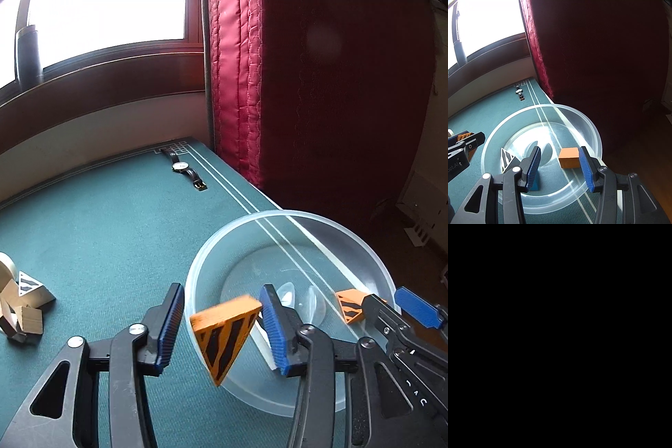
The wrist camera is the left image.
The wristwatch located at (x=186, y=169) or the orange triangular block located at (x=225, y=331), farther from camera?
wristwatch
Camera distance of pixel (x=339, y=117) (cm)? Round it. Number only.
35
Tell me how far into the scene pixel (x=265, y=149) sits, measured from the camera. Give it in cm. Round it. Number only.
34
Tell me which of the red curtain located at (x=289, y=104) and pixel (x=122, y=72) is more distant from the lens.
pixel (x=122, y=72)
